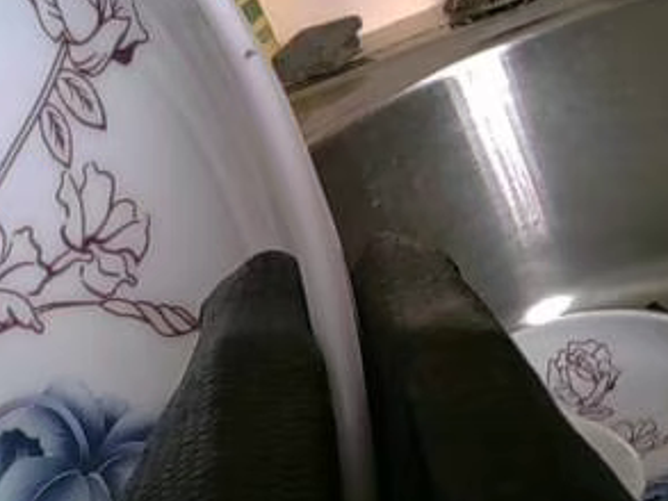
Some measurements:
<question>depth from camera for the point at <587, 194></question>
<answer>around 49.8 cm</answer>
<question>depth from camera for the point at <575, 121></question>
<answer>around 49.3 cm</answer>
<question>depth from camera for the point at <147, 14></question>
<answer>around 11.6 cm</answer>
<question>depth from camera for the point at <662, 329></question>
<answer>around 42.9 cm</answer>
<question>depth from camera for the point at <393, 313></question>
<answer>around 7.6 cm</answer>
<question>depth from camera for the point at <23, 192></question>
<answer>around 13.4 cm</answer>
